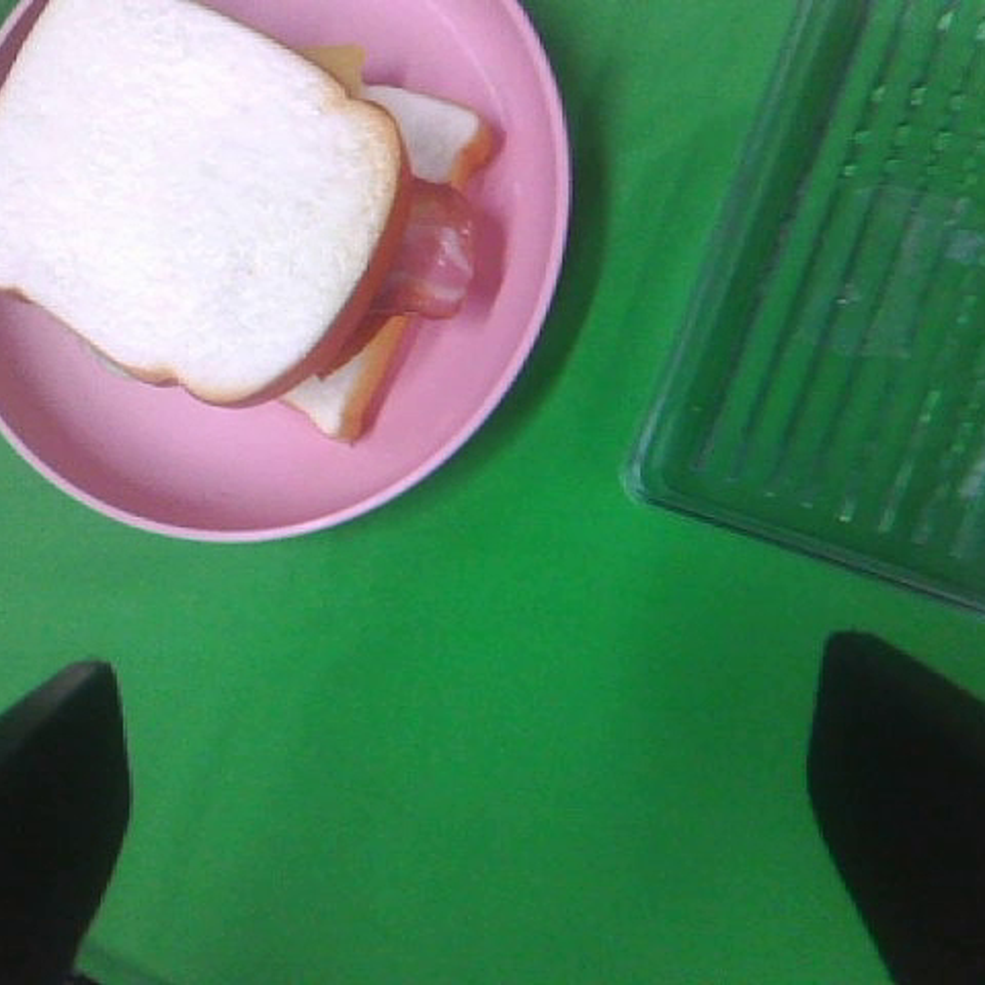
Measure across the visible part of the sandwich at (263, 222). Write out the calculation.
Physical span ~ 15.2 cm
Endpoints: (4, 85), (443, 317)
Span in pixels = sqrt((443 - 4)**2 + (317 - 85)**2) = 497 px
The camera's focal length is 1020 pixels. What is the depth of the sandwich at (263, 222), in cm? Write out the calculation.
Depth = focal length * physical span / span in pixels = 1020 * 15.2 / 497 = 31.2 cm
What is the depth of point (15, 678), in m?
0.359
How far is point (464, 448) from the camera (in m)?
0.330
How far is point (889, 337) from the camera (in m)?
0.302
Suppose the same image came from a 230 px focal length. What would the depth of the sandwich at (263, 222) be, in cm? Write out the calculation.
Depth = focal length * physical span / span in pixels = 230 * 15.2 / 497 = 7.0 cm
